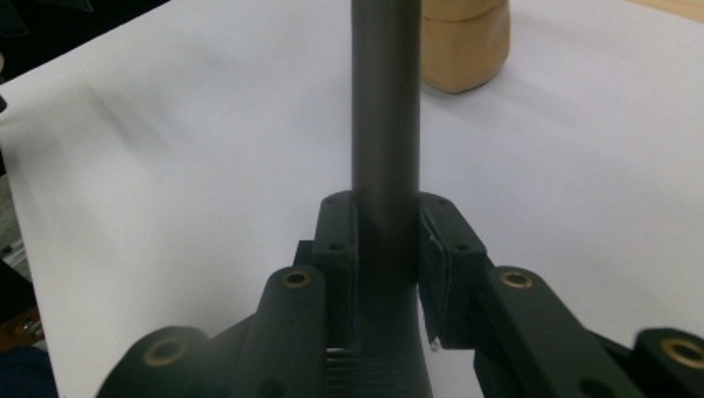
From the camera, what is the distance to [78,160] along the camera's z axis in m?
0.320

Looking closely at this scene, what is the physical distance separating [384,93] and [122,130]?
34.0cm

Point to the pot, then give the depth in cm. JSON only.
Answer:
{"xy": [464, 45], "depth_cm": 24.6}

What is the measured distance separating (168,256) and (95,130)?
0.607ft

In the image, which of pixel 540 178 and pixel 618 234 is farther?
pixel 540 178

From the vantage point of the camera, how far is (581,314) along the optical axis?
0.180 meters

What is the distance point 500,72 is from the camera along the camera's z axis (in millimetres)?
284

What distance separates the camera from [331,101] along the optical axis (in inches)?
11.82

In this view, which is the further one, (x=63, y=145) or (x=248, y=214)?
(x=63, y=145)

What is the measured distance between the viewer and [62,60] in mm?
434

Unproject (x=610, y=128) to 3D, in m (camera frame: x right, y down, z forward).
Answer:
(0.171, -0.046, 0.237)

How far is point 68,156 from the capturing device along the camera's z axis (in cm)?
32.6

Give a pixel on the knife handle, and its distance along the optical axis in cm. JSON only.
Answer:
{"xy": [382, 125], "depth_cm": 7.6}

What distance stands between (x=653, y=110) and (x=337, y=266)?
275mm

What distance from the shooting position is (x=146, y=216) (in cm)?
26.8

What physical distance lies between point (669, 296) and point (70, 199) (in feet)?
1.340

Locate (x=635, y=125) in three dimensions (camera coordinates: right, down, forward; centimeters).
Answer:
(18.6, -4.8, 23.5)

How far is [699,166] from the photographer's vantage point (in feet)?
0.694

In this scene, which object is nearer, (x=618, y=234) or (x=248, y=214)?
(x=618, y=234)
